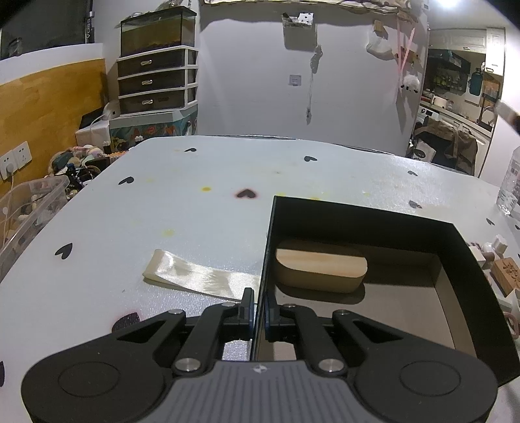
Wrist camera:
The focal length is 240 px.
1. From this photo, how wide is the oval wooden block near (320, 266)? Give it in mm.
approx. 45 mm
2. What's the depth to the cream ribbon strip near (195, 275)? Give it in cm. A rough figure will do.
approx. 22 cm
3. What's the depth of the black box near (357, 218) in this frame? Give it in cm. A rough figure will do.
approx. 21 cm
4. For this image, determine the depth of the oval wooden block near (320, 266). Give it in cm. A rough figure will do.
approx. 21 cm
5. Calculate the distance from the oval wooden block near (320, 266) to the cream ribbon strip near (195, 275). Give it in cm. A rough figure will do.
approx. 12 cm
